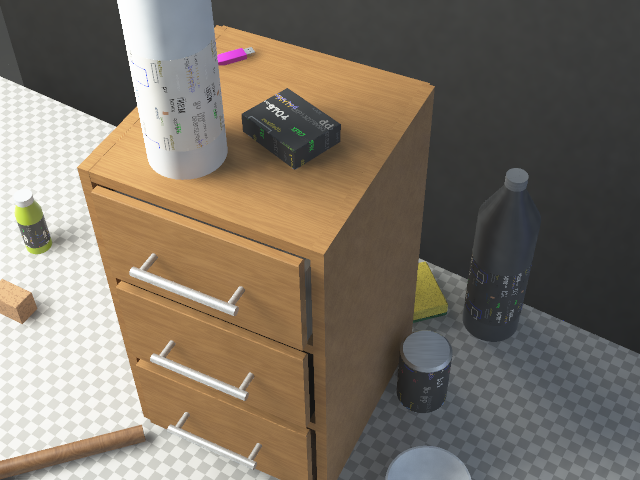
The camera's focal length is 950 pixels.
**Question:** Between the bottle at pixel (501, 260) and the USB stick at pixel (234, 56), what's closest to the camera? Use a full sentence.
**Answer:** Looking at the bottle at pixel (501, 260) and the USB stick at pixel (234, 56), what sits nearer the lens is the USB stick.

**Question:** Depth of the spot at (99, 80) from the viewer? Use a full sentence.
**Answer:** From the viewpoint of this photo, the spot at (99, 80) is 231 centimetres away.

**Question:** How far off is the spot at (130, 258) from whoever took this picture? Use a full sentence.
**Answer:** The spot at (130, 258) appears at a camera distance of 108 centimetres.

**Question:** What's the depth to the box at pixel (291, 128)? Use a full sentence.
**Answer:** The box at pixel (291, 128) has a depth from the camera of 103 centimetres.

